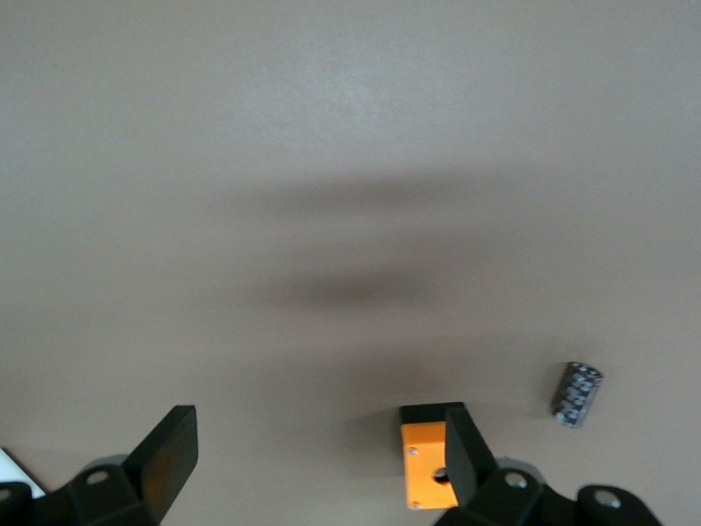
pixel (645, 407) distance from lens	18.0 inches
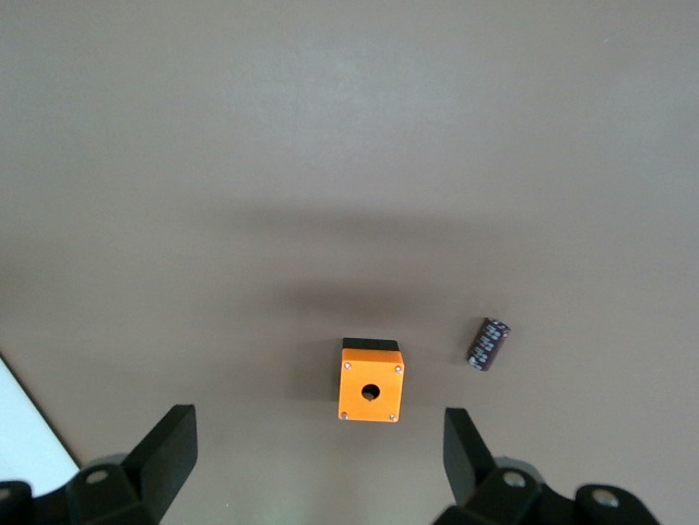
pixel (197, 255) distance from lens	20.1 inches
